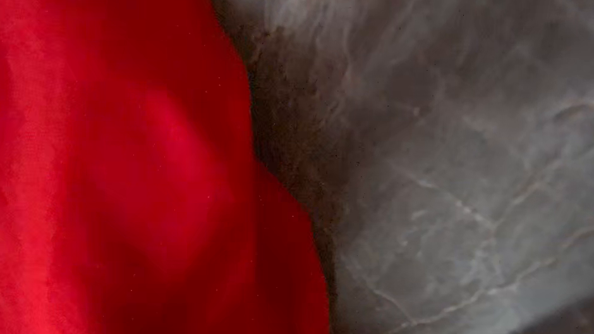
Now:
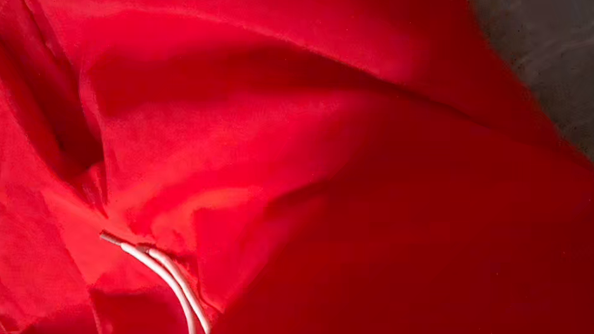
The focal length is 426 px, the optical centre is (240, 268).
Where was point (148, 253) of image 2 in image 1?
out of view
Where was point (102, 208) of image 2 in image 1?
out of view
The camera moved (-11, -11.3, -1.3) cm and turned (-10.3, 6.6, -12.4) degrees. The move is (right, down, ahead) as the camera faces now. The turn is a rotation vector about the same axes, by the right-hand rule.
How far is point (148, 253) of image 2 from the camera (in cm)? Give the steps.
Same point in image 1: out of view, so can't triangulate
Estimated depth: about 24.2 cm
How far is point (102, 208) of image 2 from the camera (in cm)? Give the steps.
Same point in image 1: out of view, so can't triangulate
Estimated depth: about 24.9 cm
